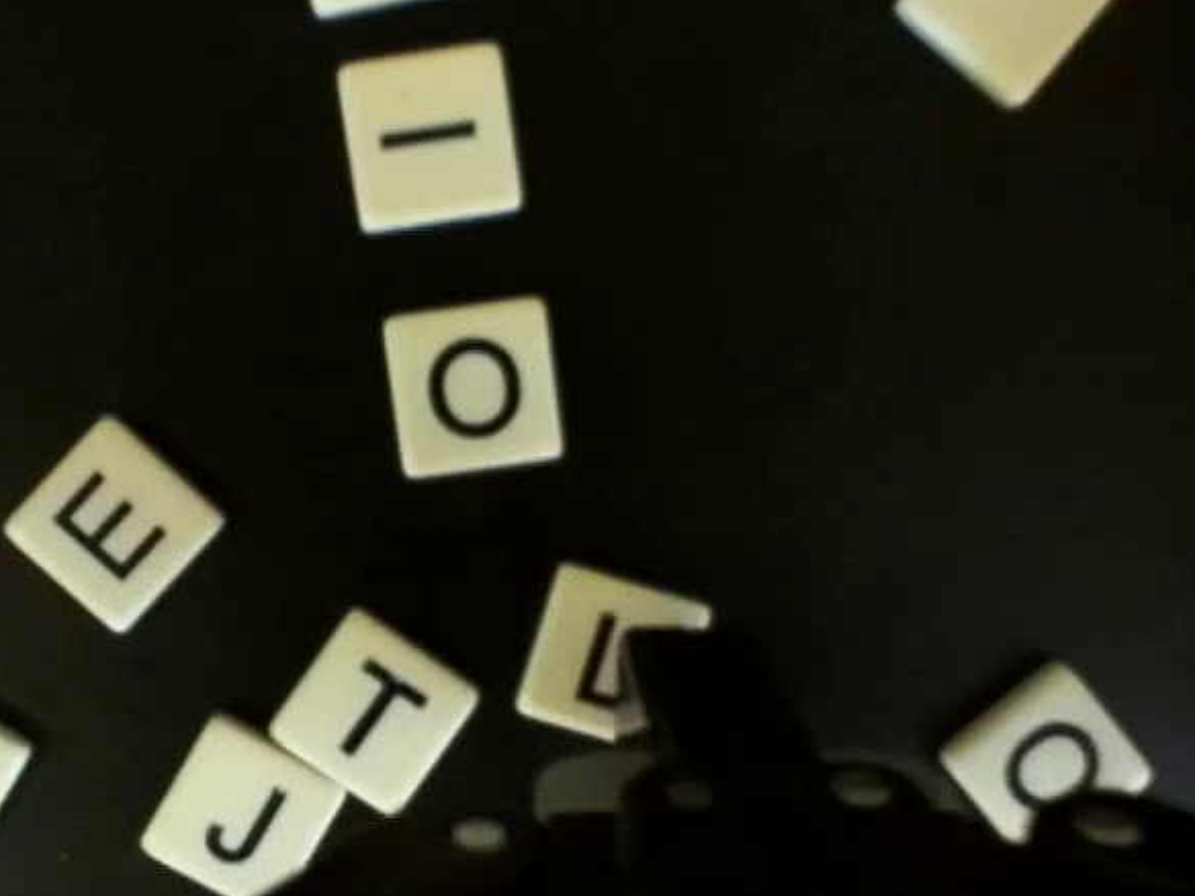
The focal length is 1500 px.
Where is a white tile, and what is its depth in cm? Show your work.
Pixel: (113, 526)
Edge pixels: (59, 585), (168, 465)
Span in the image = √((168 − 59)² + (585 − 465)²) = 162 px
Actual span ≈ 1.9 cm
Distance = focal length × actual span / span in the image = 1500 × 1.9 / 162 = 17.6 cm
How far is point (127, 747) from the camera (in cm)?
17.9
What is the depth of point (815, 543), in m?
0.178
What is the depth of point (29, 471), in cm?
17.4
